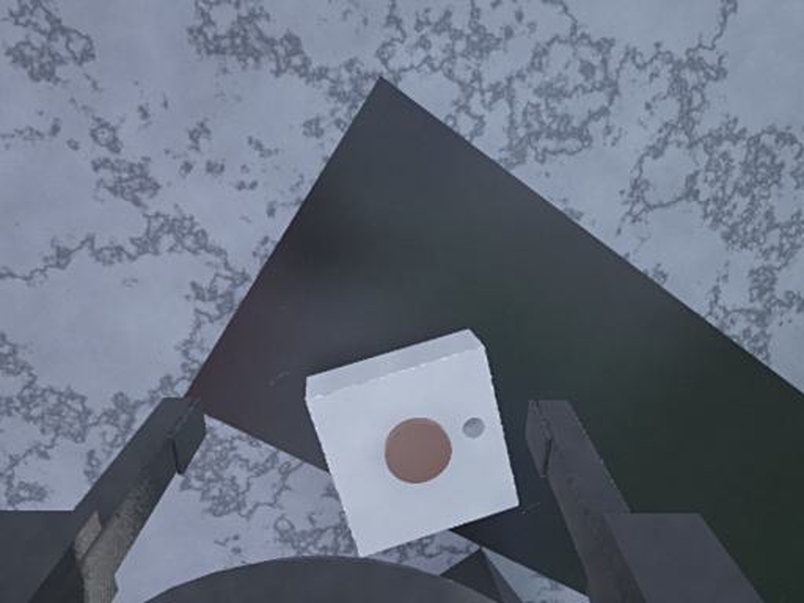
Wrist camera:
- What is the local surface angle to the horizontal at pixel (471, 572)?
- 90°
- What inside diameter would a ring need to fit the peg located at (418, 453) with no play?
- 40 mm
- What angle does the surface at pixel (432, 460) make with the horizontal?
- 0°
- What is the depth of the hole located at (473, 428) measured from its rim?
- 14 mm
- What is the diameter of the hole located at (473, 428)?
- 14 mm
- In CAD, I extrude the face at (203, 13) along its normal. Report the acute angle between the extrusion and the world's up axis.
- 0°
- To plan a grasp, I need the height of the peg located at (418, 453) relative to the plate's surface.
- 7 mm
